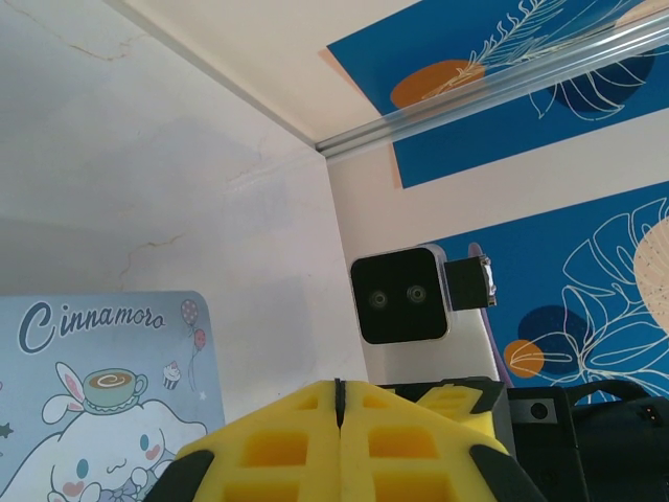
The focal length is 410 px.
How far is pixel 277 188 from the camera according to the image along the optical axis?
0.59m

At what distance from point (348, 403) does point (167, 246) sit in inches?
13.19

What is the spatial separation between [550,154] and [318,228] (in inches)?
16.21

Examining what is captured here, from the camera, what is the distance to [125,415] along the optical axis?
215mm

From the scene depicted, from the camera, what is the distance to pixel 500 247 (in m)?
0.71

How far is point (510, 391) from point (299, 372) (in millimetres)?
384

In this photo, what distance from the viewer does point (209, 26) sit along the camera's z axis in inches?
19.05

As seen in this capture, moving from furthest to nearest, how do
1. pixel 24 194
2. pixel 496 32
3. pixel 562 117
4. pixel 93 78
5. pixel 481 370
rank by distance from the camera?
pixel 562 117 → pixel 496 32 → pixel 93 78 → pixel 24 194 → pixel 481 370

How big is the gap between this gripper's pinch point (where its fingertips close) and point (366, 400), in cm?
1.5

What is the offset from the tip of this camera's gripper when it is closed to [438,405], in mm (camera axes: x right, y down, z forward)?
(32, 16, 40)

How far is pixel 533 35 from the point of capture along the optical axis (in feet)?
2.03

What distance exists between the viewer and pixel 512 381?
26.51 inches

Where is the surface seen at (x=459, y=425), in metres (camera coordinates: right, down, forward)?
(0.021, 0.030, 0.070)

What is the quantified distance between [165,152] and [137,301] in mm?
212

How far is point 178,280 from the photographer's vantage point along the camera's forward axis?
374mm

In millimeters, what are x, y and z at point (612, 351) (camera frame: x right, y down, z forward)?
(426, 156, 626)

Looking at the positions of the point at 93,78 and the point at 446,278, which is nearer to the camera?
the point at 446,278

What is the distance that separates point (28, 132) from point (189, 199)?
0.501 feet

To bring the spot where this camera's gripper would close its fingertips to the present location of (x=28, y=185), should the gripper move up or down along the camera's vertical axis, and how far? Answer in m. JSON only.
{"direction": "up", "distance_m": 0.078}

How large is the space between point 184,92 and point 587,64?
63.8 centimetres

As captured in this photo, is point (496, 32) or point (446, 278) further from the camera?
point (496, 32)

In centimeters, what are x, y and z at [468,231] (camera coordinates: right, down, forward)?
(23.8, -3.3, 73.0)

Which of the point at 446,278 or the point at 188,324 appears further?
the point at 188,324

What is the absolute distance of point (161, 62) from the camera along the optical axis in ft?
1.41

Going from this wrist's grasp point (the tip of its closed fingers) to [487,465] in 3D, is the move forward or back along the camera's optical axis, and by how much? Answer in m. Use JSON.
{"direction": "back", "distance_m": 0.036}

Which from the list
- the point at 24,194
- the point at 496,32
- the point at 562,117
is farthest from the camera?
the point at 562,117

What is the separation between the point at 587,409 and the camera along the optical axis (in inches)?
8.26
